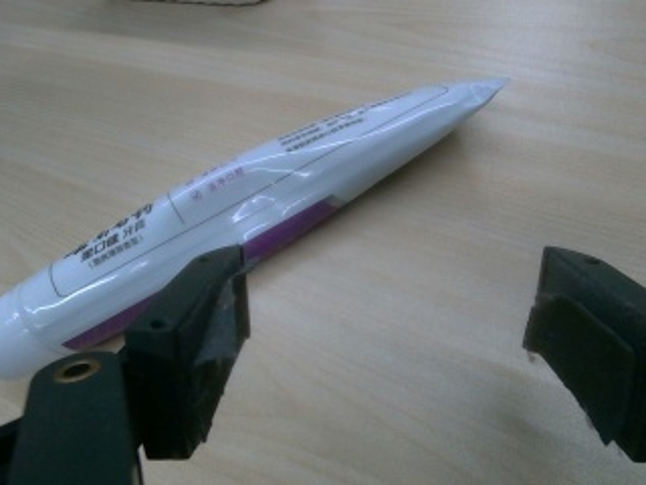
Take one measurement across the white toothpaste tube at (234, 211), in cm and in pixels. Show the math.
Actual span ≈ 3.5 cm
Endpoints: (213, 170), (259, 260)
Span in the image = √((259 − 213)² + (260 − 170)²) = 101 px
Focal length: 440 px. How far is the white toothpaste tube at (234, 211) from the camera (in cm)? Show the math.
Distance from the camera = focal length × actual span ÷ span in the image = 440 × 3.5 ÷ 101 = 15.2 cm
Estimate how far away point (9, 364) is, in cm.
13.8
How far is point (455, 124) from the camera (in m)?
0.16
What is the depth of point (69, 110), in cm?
24.0
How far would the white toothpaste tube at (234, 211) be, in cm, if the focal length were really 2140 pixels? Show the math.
Distance from the camera = focal length × actual span ÷ span in the image = 2140 × 3.5 ÷ 101 = 74.2 cm
